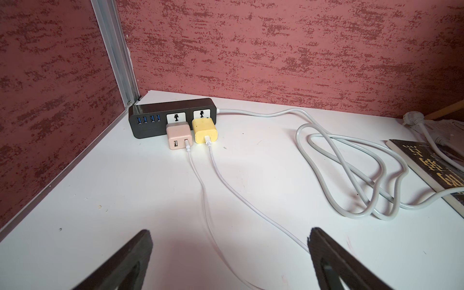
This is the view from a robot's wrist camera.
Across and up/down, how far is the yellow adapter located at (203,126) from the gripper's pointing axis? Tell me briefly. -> It's 5.0 centimetres to the left and 2.3 centimetres down.
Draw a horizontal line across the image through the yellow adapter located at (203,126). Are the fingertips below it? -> Yes.
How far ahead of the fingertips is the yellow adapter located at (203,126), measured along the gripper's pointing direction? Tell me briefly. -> Around 22.5 centimetres forward.
